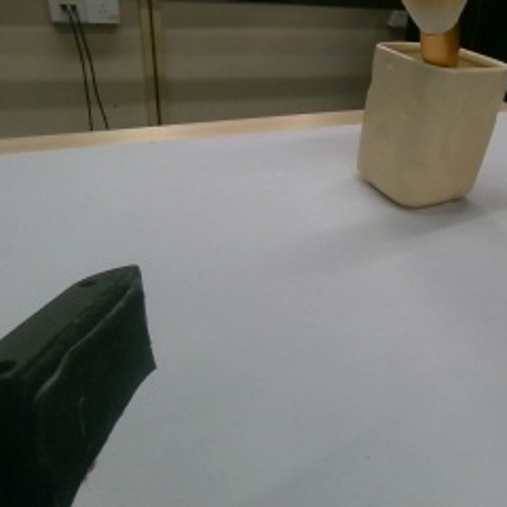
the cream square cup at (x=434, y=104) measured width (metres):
0.10
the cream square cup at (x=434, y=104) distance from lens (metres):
0.31
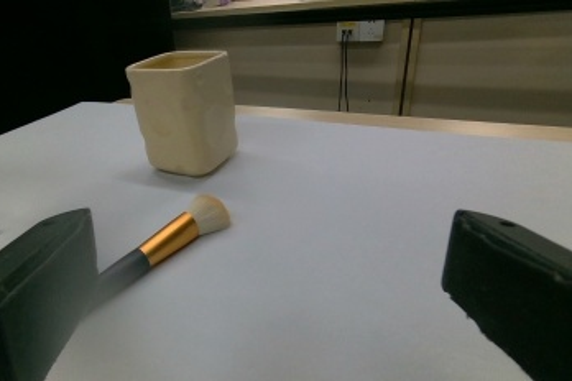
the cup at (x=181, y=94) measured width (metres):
0.10
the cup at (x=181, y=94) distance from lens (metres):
0.31
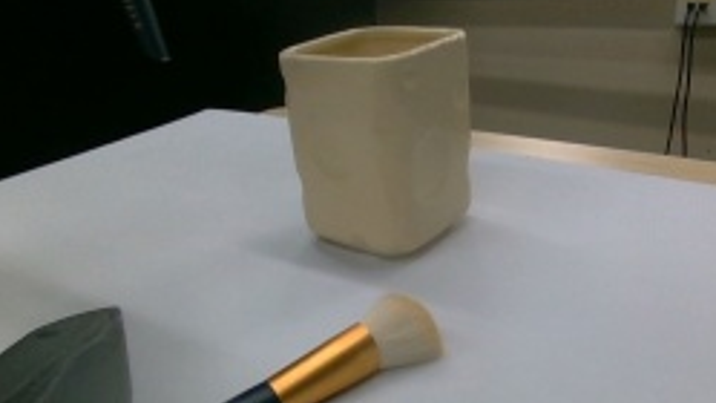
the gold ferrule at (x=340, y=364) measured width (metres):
0.02
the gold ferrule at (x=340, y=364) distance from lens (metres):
0.25
